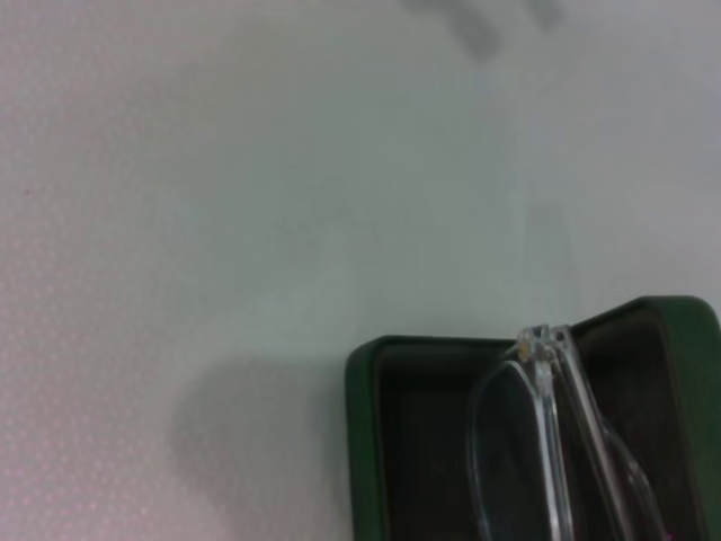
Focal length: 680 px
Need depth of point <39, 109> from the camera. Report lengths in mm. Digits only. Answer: 198
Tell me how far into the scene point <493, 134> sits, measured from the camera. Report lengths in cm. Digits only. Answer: 29.0
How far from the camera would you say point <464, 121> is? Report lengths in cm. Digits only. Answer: 28.4
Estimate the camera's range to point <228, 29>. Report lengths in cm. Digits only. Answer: 23.8
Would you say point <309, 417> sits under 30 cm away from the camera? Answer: Yes.
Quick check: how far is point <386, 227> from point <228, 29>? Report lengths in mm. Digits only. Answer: 88
